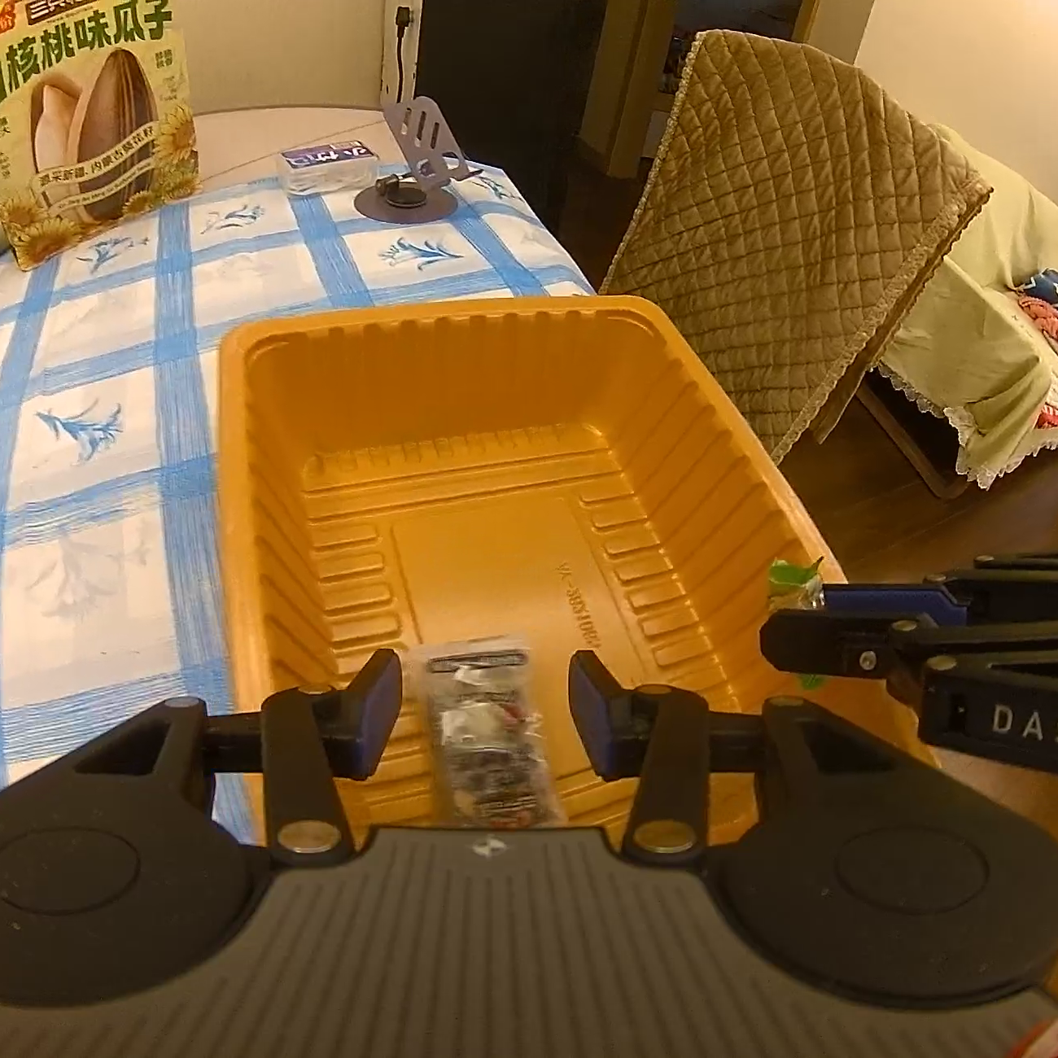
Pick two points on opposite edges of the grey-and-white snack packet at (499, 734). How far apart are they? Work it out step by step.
Physical size: about 3.7 cm
Edge pixels: (433, 750), (538, 726)
Size in the image = sqrt((538 - 433)^2 + (750 - 726)^2) = 108 px
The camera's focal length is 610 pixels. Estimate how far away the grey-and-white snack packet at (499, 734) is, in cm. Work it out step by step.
Distance from the camera = focal length * physical size / size in the image = 610 * 3.7 / 108 = 20.9 cm
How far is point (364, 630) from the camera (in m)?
0.240
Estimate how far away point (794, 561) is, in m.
0.218
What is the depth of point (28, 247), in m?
0.368
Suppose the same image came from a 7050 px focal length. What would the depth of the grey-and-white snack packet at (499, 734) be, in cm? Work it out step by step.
Distance from the camera = focal length * physical size / size in the image = 7050 * 3.7 / 108 = 241.5 cm
